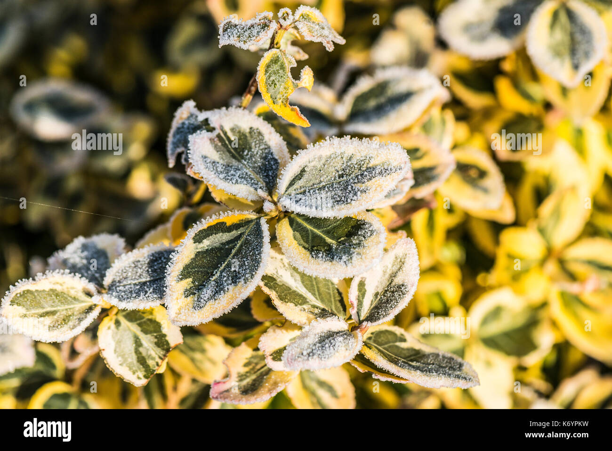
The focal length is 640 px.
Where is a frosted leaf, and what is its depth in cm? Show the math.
Position in the image: (341, 176)
Edges: (279, 193), (407, 159)
Span in the image = sqrt((407 - 279)**2 + (193 - 159)**2) = 132 px
True span ~ 2.8 cm
Distance from the camera = focal length * true span / span in the image = 640 * 2.8 / 132 = 13.6 cm
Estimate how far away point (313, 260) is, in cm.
13.2
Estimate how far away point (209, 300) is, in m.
0.132
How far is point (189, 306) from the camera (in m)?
0.132
